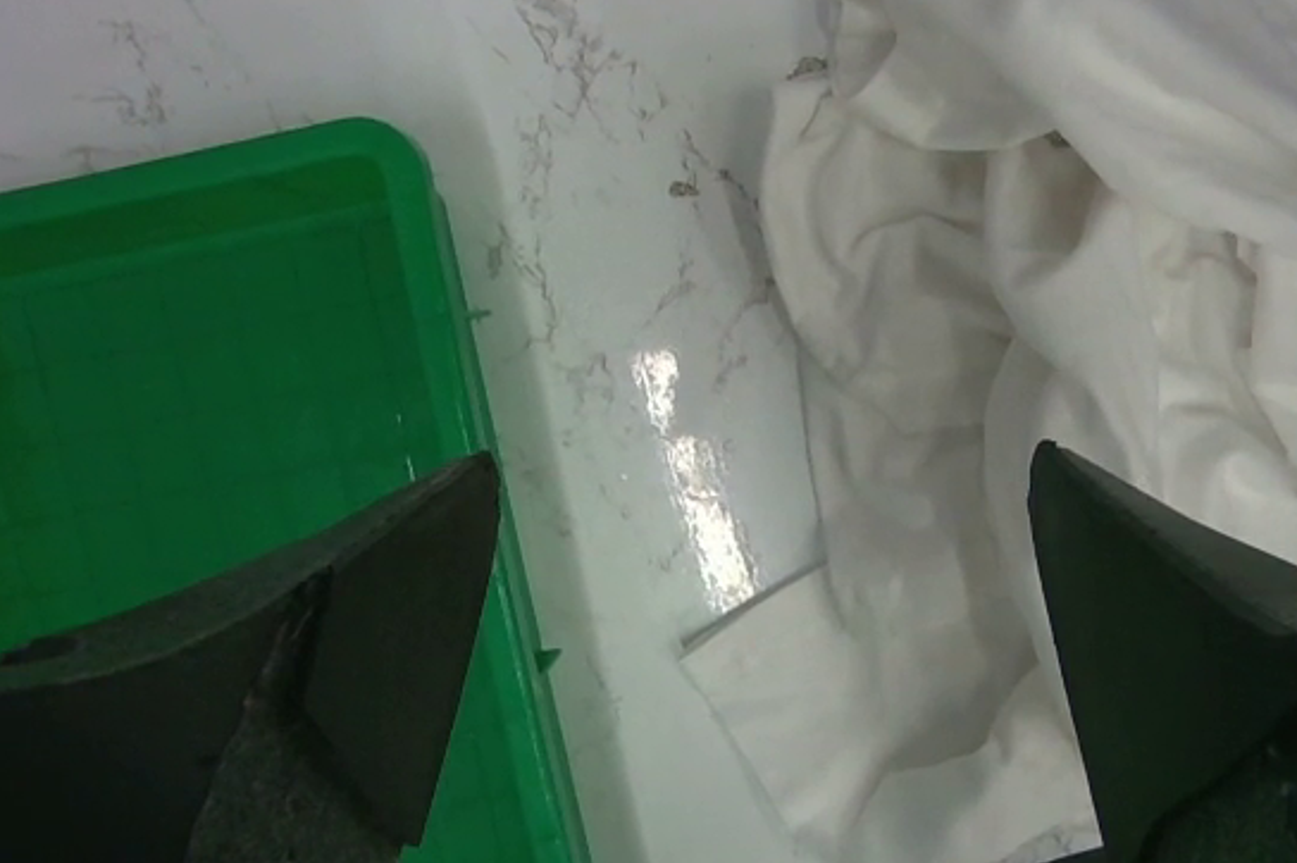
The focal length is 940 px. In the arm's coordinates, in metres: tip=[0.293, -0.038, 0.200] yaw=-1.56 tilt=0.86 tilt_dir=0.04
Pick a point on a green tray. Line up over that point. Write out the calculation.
Green tray: pixel (234, 349)
Where the gripper would land: (780, 392)
Offset right in the image: about -0.200 m
Offset up in the image: about 0.017 m
Image right, in the arm's axes = (cos(yaw), sin(yaw)) = (cos(-1.56), sin(-1.56)) = (0.011, -1.000)
Image up, in the arm's axes = (-sin(yaw), cos(yaw)) = (1.000, 0.011)
Move = offset right * image right + offset up * image up = -0.200 * (0.011, -1.000) + 0.017 * (1.000, 0.011) = (0.015, 0.200) m
Goal = tip + move = (0.293, -0.038) + (0.015, 0.200) = (0.308, 0.162) m
Distance to move = sqrt(0.015^2 + 0.200^2) = 0.201 m
Lined up to begin with (within 0.02 m)? 0.201 >= 0.02, so no
